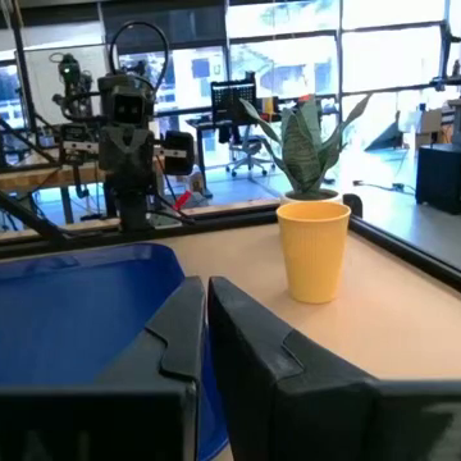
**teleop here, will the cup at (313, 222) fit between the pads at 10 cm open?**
yes

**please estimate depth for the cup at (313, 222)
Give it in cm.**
Around 46.4 cm.

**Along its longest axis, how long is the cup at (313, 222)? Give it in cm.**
It comes to about 12.7 cm.

